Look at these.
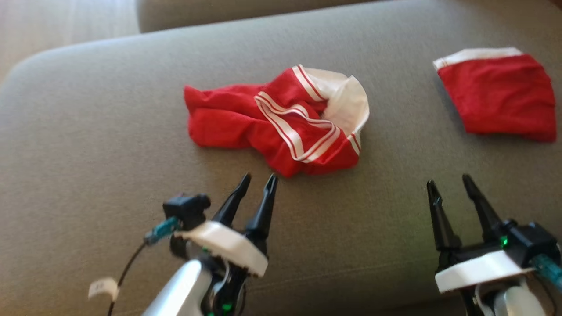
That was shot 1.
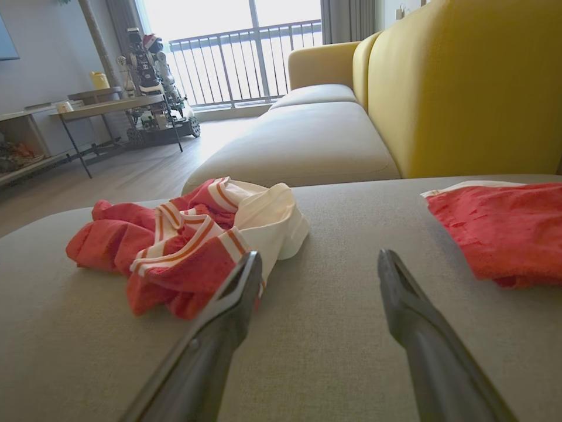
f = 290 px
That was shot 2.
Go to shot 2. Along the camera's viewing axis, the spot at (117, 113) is 320 centimeters out.
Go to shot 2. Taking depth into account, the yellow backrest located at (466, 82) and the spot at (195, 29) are 425 centimeters apart.
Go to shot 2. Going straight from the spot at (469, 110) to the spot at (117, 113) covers 344 centimeters.
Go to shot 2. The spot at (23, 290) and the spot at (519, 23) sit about 84 centimeters from each other.
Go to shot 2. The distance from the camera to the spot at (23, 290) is 35 centimeters.
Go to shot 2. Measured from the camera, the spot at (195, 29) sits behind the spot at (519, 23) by 349 centimeters.
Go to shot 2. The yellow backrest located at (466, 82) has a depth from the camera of 53 centimeters.
